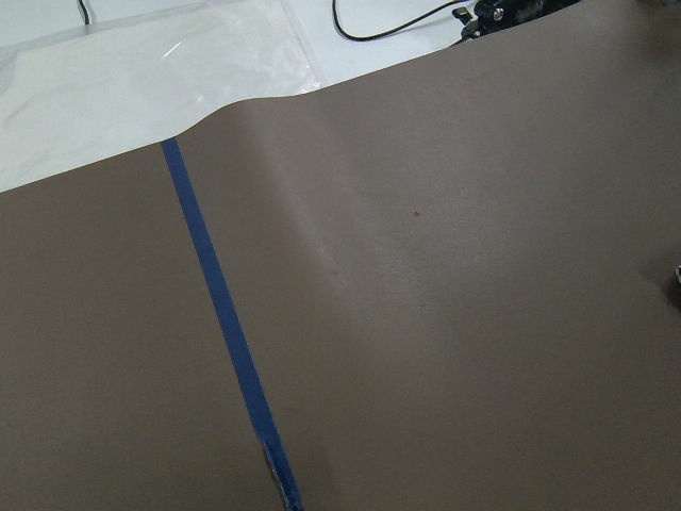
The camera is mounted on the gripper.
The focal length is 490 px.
Looking through the camera, the spot at pixel [258, 71] is about 496 mm away.
A straight line from the spot at pixel [485, 371] to the spot at pixel [312, 16] would be 443 mm long.
The spot at pixel [168, 267] and the spot at pixel [258, 71] are 291 mm apart.
The straight-line distance between the spot at pixel [23, 194] and the spot at pixel [146, 416] is 166 mm.
Judging by eye, the spot at pixel [536, 190] is 296 mm from the camera.
Looking through the camera, the spot at pixel [312, 16] is about 536 mm away.
The depth at the spot at pixel [146, 416] is 241 mm.
Measured from the camera, the spot at pixel [23, 194] is 304 mm away.
